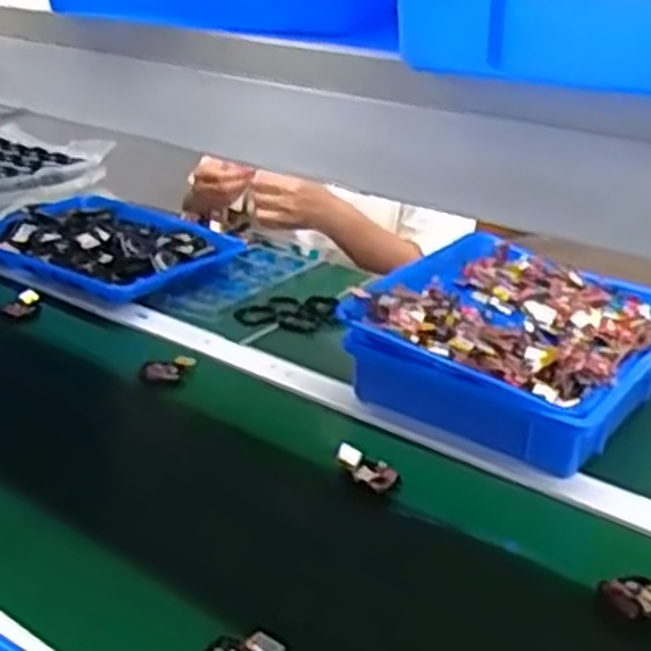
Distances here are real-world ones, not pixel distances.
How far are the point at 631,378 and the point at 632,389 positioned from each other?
1.13 inches

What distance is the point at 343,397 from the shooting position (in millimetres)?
982

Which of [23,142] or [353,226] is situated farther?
[23,142]

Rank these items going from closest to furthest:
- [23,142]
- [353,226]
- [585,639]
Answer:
[585,639], [353,226], [23,142]

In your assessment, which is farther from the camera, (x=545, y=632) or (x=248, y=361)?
(x=248, y=361)

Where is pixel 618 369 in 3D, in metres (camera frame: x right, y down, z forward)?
(0.256, 0.036, 0.910)

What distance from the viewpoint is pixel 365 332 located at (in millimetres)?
929

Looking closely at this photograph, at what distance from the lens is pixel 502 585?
29.21 inches

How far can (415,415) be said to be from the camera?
927mm

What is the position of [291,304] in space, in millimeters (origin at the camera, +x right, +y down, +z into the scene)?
(-41, -26, 1133)

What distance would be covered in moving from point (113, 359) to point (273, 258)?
33.2 centimetres

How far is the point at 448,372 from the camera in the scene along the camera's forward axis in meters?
0.888

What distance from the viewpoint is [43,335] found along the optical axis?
104.6 centimetres

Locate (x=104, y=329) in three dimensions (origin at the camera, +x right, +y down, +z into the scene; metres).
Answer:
(-0.242, 0.005, 1.048)

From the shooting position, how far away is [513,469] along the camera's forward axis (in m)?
0.887

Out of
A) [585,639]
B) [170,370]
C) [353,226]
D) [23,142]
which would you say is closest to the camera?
[585,639]

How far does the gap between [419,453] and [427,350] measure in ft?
0.403

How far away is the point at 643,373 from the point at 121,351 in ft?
1.644

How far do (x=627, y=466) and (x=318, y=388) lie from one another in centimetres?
28.7

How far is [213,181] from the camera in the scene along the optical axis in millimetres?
1283

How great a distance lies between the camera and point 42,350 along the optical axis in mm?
1018

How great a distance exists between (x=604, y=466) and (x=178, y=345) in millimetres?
422
